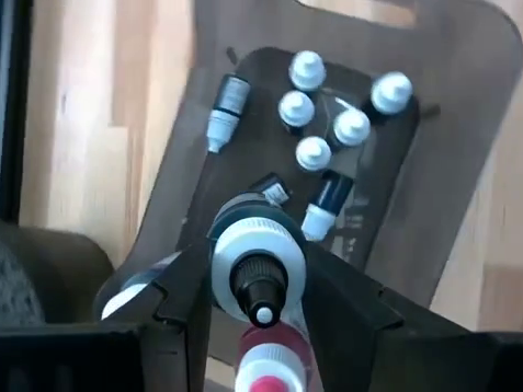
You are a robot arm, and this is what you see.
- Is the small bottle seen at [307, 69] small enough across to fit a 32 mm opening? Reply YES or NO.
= YES
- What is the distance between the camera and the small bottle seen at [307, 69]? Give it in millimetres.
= 186
